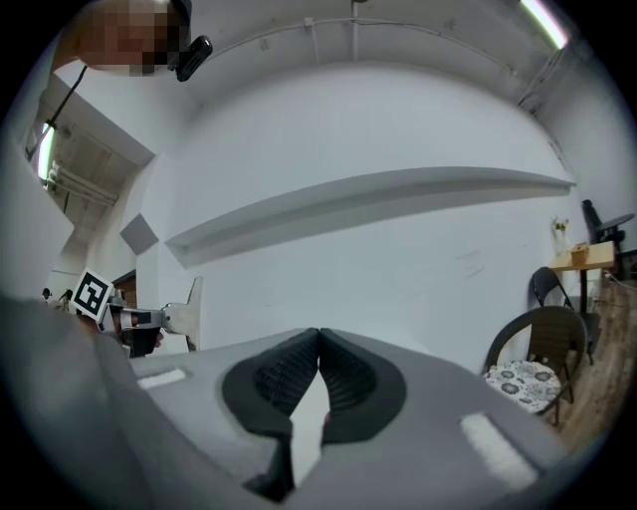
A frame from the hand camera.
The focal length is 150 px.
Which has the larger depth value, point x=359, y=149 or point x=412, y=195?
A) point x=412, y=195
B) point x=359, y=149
A)
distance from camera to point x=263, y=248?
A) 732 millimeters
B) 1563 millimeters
A)
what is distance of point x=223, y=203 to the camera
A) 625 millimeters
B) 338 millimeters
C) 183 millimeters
A)
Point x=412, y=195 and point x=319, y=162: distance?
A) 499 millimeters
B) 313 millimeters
A)
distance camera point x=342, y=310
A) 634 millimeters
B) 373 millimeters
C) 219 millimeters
A)
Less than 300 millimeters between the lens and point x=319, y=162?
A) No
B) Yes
A)
